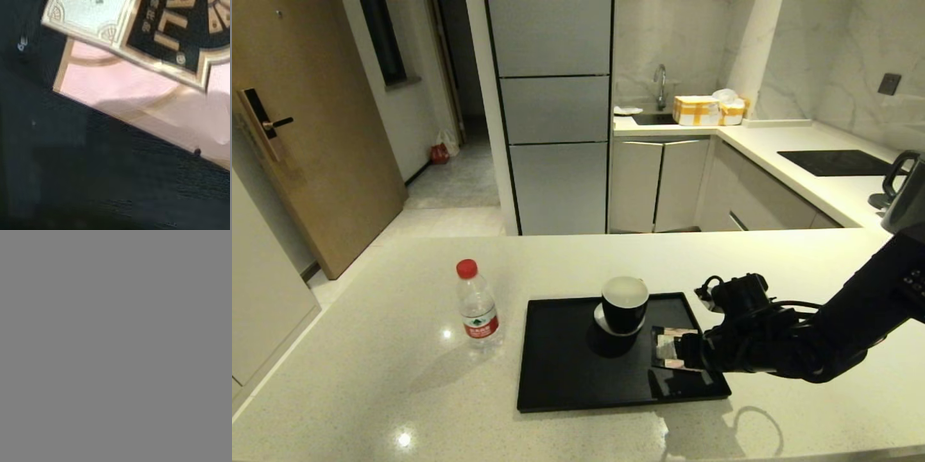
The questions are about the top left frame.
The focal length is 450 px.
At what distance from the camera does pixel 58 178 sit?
158 mm

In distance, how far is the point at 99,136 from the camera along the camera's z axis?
0.150m

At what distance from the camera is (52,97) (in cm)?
15.3

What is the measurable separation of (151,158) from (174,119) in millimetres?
17

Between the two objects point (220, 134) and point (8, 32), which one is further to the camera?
point (8, 32)

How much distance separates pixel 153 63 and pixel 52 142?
1.83 inches

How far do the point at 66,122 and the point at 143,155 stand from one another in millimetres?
28

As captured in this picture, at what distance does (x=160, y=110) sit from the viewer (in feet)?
0.450

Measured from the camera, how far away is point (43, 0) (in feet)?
0.477

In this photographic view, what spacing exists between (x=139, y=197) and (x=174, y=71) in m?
0.044

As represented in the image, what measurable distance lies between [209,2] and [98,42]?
0.036 m

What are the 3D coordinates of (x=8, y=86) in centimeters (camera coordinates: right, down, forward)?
(-3.7, -1.0, 15.7)

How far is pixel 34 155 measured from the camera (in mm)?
159

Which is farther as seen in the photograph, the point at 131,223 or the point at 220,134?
the point at 131,223

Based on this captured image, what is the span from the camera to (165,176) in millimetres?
146

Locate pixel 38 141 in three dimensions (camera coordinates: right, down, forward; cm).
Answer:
(-2.7, 0.9, 15.8)

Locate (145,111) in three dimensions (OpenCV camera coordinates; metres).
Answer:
(0.009, -0.001, 0.139)

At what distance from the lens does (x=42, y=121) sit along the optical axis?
15.6 centimetres

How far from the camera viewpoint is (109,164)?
0.151 m
